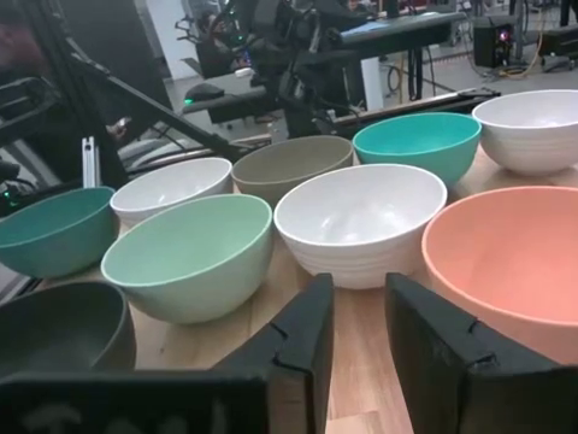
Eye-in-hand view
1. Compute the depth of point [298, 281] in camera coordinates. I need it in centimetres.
37.8
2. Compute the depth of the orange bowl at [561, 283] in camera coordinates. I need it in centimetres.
28.5
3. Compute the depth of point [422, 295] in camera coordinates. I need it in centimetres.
8.6
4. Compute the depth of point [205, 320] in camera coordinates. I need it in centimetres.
32.8
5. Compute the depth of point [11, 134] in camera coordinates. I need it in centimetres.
71.6
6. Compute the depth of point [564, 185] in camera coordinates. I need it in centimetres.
41.5
